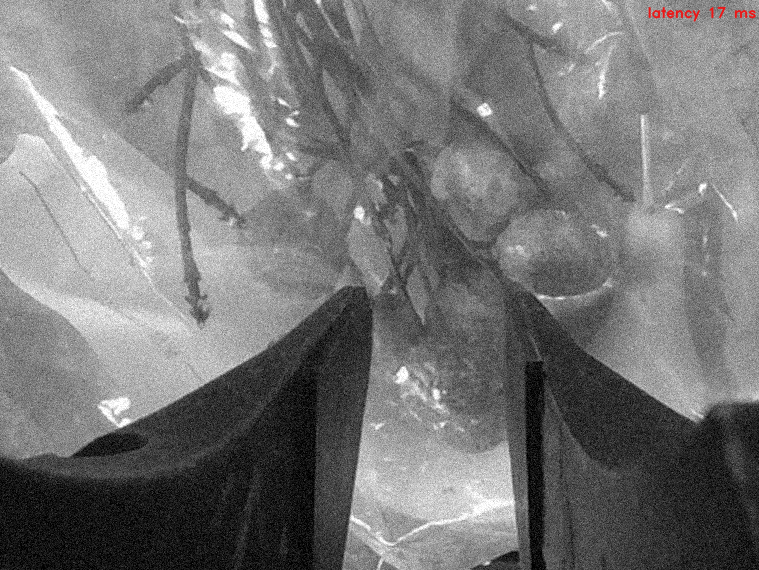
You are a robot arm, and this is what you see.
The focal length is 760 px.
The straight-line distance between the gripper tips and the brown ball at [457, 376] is 0.8 inches.
